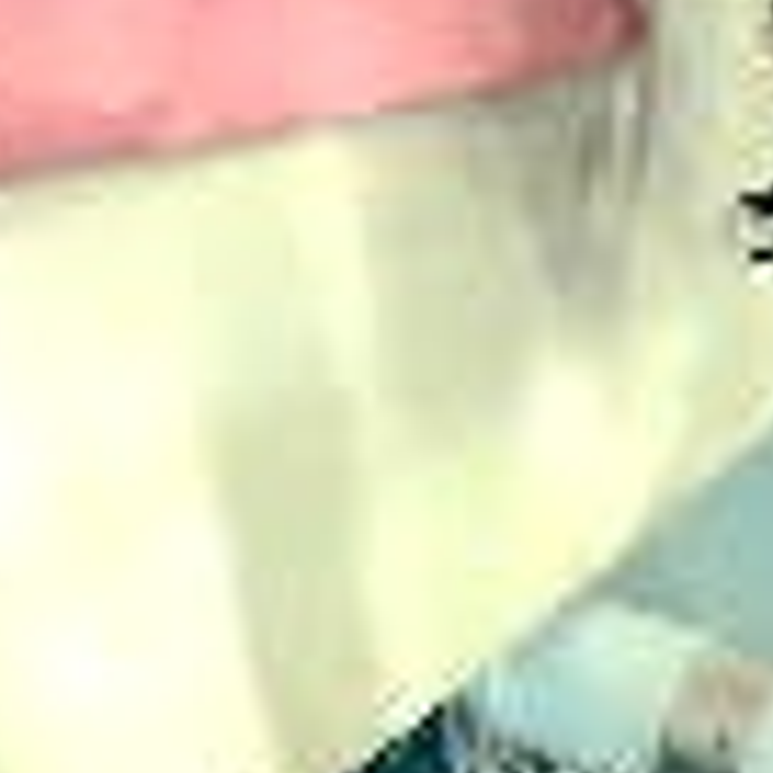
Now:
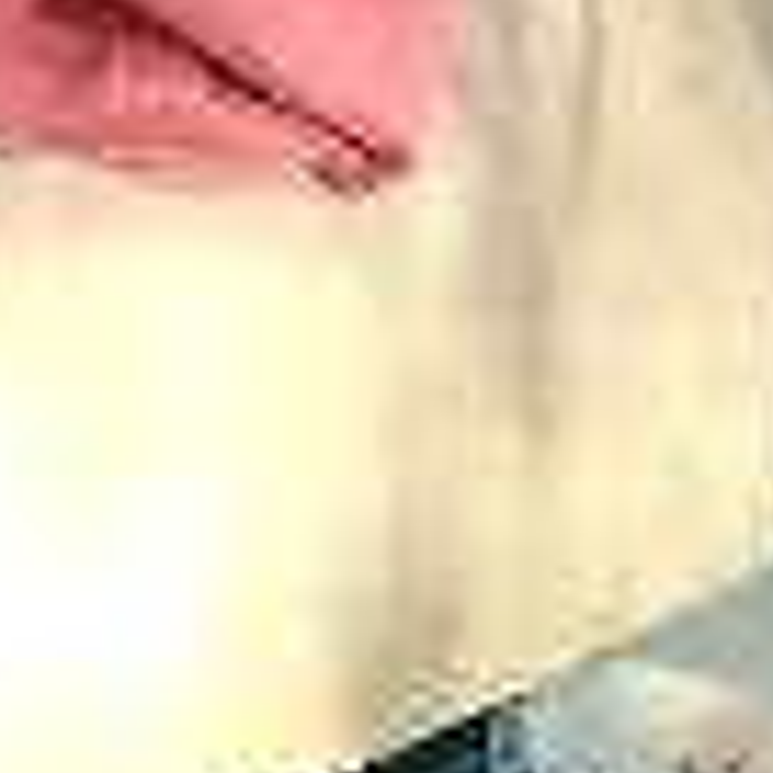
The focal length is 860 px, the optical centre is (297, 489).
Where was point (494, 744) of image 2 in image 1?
[444, 749]
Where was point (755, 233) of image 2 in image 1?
[715, 106]
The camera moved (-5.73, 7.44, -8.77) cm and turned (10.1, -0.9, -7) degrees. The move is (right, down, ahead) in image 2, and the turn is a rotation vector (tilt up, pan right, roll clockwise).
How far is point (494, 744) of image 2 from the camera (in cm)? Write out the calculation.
Same point in image 1: (444, 749)
Lens distortion: too large to triangulate
Depth ≈ 52.1 cm
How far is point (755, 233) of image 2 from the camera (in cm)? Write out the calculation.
Same point in image 1: (715, 106)
Lens distortion: too large to triangulate
Depth ≈ 57.2 cm
